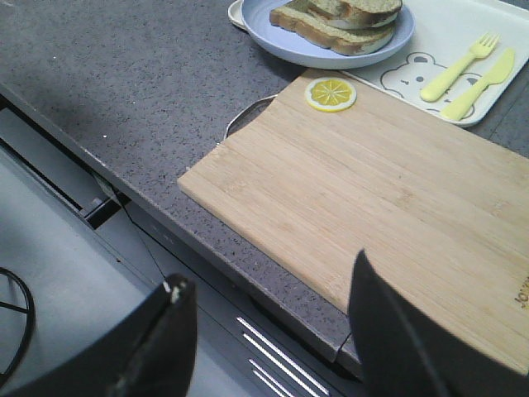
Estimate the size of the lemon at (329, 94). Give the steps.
Actual size ≈ 5.7 cm
Endpoints: (305, 94), (355, 94)
Size in the image = 355 - 305 = 50 px
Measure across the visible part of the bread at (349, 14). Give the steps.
Actual size ≈ 10.3 cm
Endpoints: (312, 14), (397, 14)
Size in the image = 397 - 312 = 85 px
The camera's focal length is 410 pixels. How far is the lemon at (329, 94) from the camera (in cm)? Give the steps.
Depth = focal length * actual size / size in the image = 410 * 5.7 / 50 = 46.7 cm
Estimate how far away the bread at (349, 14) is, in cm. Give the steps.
Depth = focal length * actual size / size in the image = 410 * 10.3 / 85 = 49.7 cm
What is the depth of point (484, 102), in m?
0.47
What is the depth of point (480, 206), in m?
0.37
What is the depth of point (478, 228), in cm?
36.1
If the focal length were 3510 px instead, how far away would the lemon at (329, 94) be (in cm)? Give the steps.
Depth = focal length * actual size / size in the image = 3510 * 5.7 / 50 = 400.1 cm
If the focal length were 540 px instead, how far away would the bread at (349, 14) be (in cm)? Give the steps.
Depth = focal length * actual size / size in the image = 540 * 10.3 / 85 = 65.4 cm
